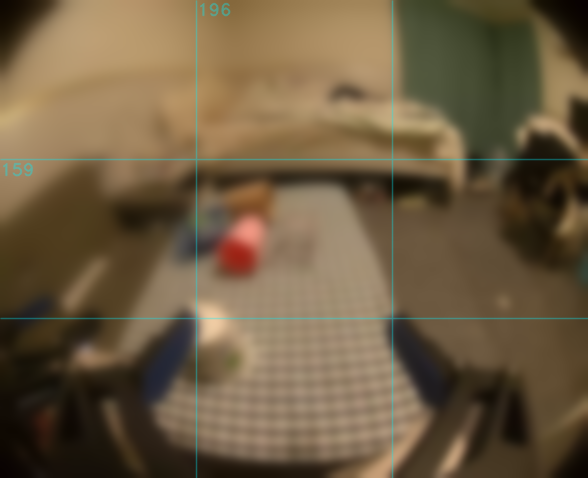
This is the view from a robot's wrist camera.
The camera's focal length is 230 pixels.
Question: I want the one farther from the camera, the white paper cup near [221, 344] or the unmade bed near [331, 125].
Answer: The unmade bed.

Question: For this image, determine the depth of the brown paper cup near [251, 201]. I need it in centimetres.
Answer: 41.1 centimeters.

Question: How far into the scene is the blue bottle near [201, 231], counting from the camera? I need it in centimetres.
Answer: 37.0 centimeters.

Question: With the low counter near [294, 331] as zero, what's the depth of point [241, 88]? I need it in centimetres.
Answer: 207.8 centimeters.

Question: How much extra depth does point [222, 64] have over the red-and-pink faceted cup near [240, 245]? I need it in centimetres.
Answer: 161.8 centimeters.

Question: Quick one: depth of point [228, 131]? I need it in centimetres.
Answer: 135.6 centimeters.

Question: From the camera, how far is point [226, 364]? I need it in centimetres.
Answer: 19.8 centimeters.

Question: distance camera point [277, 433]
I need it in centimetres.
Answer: 16.6 centimeters.

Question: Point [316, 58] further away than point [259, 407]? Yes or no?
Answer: Yes.

